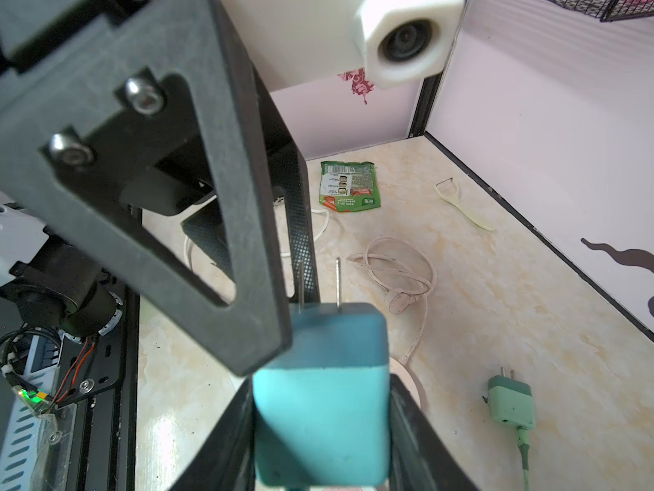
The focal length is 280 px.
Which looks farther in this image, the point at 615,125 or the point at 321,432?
the point at 615,125

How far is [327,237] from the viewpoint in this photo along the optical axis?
0.514 metres

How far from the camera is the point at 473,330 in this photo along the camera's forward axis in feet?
1.380

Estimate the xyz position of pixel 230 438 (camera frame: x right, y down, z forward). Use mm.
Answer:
(-24, 44, 69)

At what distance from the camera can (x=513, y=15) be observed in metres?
0.511

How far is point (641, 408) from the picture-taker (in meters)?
0.371

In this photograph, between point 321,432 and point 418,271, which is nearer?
point 321,432

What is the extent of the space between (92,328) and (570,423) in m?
0.611

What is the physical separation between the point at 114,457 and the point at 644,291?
0.777 metres

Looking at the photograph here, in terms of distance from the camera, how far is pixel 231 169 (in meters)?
0.060

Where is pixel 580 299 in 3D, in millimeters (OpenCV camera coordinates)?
(414, 82, 462)

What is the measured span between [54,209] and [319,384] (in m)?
0.077

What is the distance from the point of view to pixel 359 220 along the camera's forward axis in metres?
0.545

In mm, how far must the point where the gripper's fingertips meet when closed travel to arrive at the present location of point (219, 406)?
314

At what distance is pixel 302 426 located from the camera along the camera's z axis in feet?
0.262

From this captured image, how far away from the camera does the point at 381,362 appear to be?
0.266 feet

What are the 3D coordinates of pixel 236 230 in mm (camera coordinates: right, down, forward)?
(-21, -3, 62)

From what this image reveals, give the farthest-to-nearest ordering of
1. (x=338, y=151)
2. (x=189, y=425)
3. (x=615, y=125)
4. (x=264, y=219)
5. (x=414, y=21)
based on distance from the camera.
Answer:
1. (x=338, y=151)
2. (x=615, y=125)
3. (x=189, y=425)
4. (x=414, y=21)
5. (x=264, y=219)

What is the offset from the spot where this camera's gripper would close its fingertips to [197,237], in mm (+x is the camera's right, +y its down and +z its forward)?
(-59, -50, 33)

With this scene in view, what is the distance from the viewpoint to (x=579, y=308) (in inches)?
17.81

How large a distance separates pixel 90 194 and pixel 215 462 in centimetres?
6.6

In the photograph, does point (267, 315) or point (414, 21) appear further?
point (414, 21)

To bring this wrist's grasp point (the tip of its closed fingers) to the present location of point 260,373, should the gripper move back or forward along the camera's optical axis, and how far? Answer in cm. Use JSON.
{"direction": "back", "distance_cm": 1.7}

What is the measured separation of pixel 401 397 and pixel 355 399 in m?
0.014

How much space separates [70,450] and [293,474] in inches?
15.37

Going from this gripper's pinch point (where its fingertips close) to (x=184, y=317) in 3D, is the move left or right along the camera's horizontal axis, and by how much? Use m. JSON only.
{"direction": "left", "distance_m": 0.030}

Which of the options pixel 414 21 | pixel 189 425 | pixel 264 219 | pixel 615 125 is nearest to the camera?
pixel 264 219
